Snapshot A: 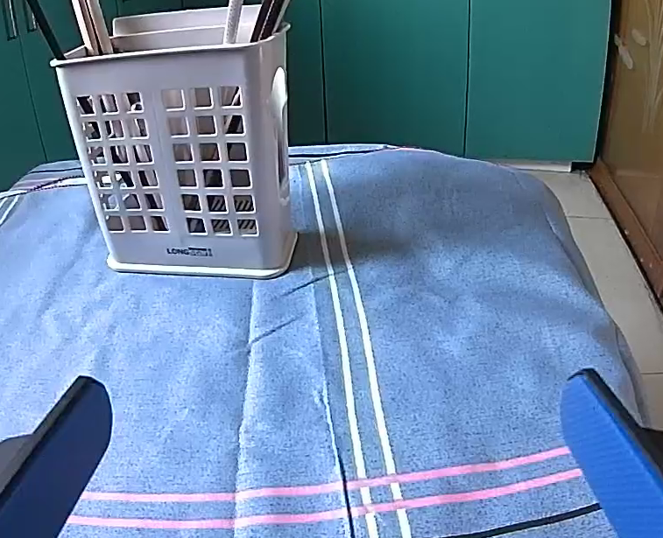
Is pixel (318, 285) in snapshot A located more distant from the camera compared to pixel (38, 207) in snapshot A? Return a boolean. false
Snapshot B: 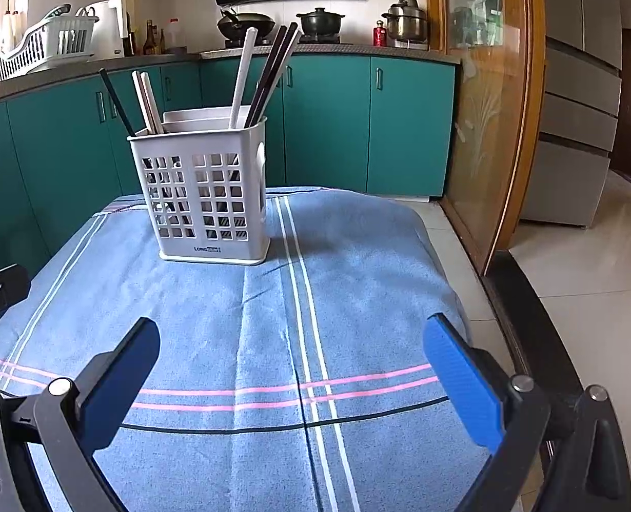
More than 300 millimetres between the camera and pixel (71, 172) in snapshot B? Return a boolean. true
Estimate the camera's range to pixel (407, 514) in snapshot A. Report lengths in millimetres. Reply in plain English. Estimated at 213 millimetres.
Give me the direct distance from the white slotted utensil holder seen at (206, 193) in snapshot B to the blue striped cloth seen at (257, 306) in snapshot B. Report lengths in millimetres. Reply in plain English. They're about 128 millimetres apart.
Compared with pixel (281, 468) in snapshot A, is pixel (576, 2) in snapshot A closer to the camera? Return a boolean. false
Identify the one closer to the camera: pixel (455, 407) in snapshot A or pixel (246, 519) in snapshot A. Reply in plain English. Should be pixel (246, 519) in snapshot A.
